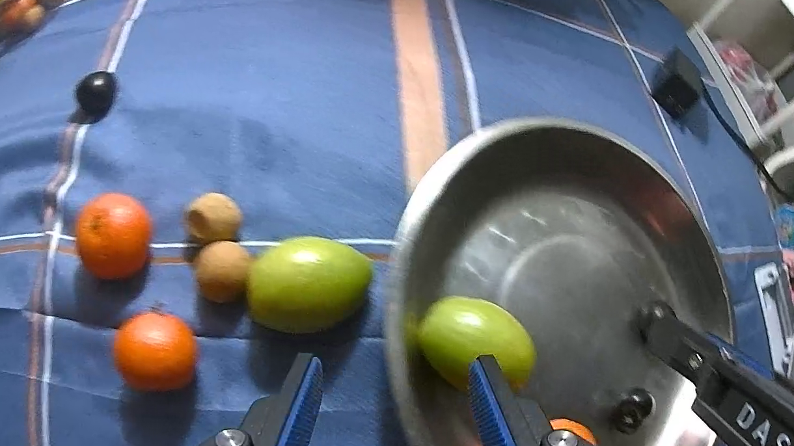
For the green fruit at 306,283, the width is 4.7 cm.
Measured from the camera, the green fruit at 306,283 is 15.0 cm away.
